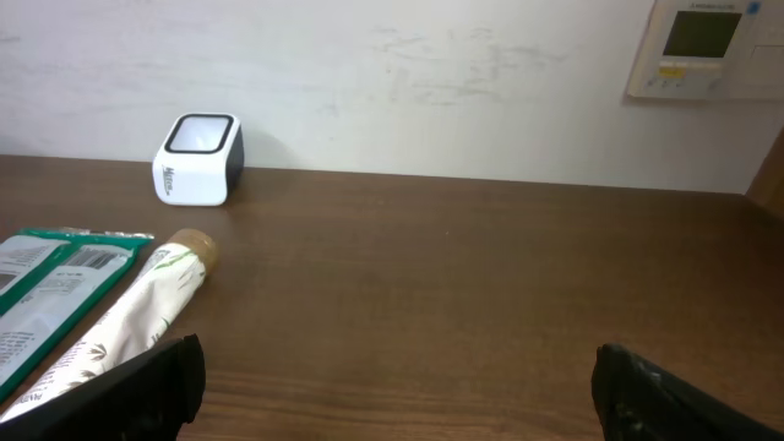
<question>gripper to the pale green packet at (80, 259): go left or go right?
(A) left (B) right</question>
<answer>A</answer>
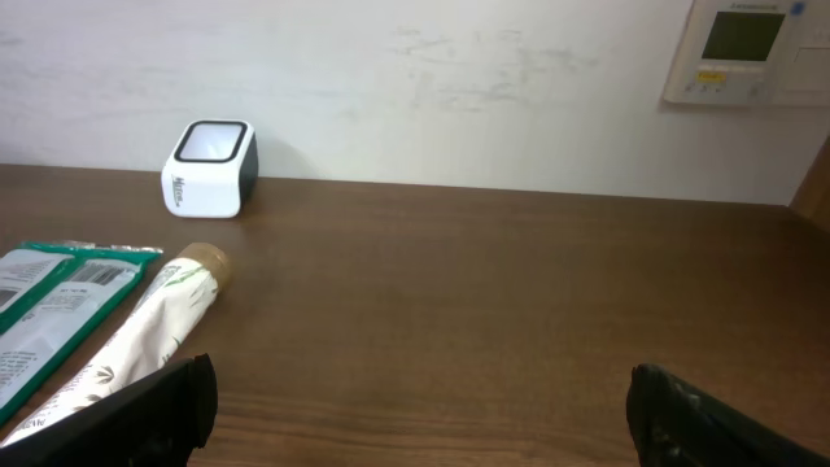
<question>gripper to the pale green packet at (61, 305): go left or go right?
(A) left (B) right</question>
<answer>A</answer>
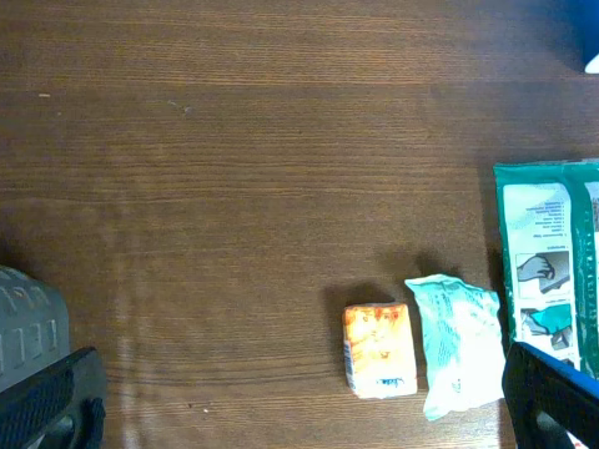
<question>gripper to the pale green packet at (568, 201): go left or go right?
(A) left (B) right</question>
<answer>B</answer>
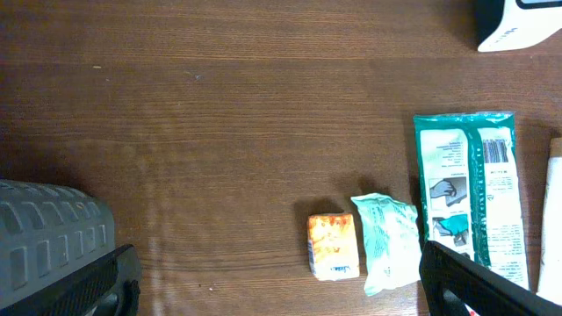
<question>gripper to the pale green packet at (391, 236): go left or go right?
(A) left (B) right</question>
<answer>B</answer>
